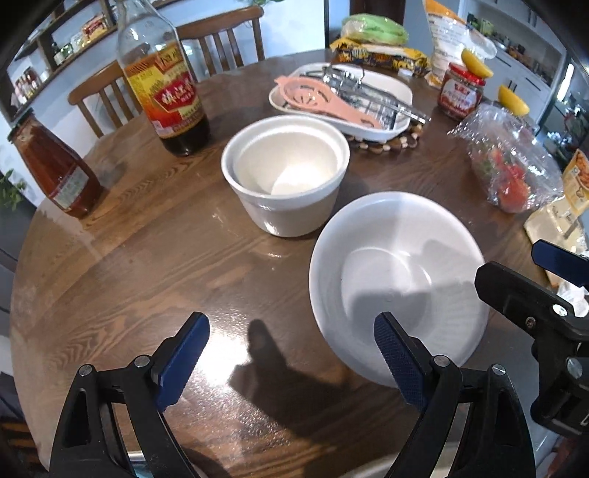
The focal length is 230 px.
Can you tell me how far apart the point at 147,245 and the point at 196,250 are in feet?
0.197

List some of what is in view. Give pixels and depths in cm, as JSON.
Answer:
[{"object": "tabletop", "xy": [155, 279], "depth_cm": 17.3}]

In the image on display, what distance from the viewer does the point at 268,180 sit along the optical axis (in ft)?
0.613

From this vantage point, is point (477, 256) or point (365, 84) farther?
point (365, 84)

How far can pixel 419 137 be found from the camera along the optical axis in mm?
229

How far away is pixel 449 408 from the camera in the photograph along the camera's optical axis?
4.3 cm

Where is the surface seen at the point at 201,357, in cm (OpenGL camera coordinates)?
(-6.7, -7.8, -14.5)

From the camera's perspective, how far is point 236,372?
0.140 meters

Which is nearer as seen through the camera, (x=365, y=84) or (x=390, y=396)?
(x=390, y=396)

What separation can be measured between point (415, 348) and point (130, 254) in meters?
0.241

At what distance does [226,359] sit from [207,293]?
5.3 cm

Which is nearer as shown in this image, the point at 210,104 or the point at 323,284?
the point at 323,284

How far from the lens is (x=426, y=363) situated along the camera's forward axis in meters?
0.066

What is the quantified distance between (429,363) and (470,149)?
244 mm

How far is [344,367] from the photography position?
13.8 cm

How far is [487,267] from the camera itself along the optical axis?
7.2 centimetres

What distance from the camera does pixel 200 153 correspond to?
0.771ft

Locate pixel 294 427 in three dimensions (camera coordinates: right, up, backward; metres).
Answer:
(0.001, -0.121, -0.121)
